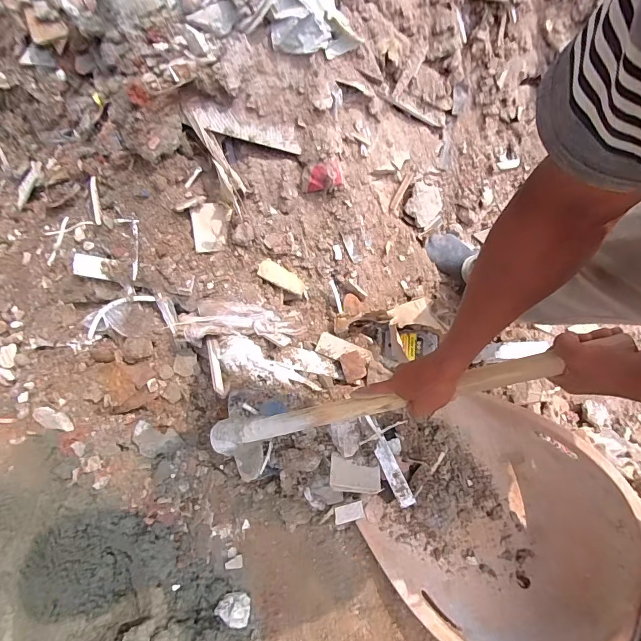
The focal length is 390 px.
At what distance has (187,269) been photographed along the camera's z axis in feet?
2.81

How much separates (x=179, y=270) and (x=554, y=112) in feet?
2.44

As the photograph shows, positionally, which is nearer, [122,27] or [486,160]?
[122,27]

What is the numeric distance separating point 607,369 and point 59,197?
1.03m

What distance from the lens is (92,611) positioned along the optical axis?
2.347ft

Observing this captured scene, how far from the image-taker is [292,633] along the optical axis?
72.5cm

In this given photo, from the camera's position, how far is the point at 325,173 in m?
0.84

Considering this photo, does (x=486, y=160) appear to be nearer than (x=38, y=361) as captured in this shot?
No

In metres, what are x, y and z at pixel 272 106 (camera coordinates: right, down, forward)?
(-0.099, -0.437, 0.790)

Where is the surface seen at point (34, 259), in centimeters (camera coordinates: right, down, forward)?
(-64.6, -13.8, 87.4)

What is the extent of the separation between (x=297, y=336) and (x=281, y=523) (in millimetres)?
388

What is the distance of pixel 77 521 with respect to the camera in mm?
728

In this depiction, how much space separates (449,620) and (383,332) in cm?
55.6

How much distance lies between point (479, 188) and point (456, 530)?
81.6cm

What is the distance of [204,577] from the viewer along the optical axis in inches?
29.67

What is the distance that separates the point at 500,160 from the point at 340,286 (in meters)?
0.54

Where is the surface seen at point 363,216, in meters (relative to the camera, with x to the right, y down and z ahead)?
(0.104, -0.250, 0.926)

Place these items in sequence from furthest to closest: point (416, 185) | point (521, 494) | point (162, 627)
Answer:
point (416, 185)
point (521, 494)
point (162, 627)

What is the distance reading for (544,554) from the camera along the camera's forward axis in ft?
2.46

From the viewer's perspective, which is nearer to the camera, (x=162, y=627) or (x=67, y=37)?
(x=162, y=627)

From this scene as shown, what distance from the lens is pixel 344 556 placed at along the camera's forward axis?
30.44 inches

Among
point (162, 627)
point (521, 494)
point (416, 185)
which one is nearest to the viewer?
point (162, 627)

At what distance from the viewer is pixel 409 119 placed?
3.079 ft
